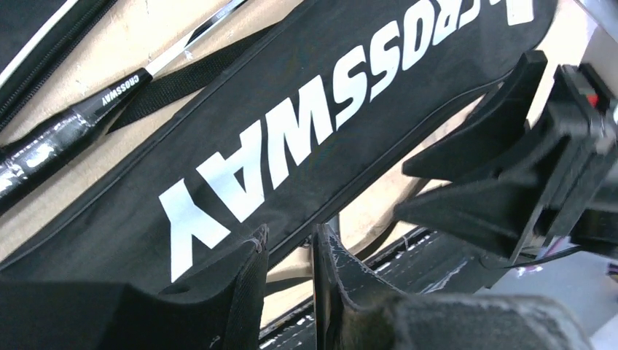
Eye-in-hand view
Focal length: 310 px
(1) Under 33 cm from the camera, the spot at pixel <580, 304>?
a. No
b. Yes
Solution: a. No
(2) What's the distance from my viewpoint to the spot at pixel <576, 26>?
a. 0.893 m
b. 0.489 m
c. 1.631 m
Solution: b. 0.489 m
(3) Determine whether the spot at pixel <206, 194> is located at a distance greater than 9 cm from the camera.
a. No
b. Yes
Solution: b. Yes
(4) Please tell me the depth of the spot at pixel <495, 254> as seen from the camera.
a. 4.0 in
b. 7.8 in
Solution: b. 7.8 in
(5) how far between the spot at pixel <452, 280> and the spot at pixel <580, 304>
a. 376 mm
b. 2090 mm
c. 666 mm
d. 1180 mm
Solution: a. 376 mm
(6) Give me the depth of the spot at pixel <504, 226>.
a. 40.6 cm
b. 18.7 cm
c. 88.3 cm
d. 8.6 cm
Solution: b. 18.7 cm
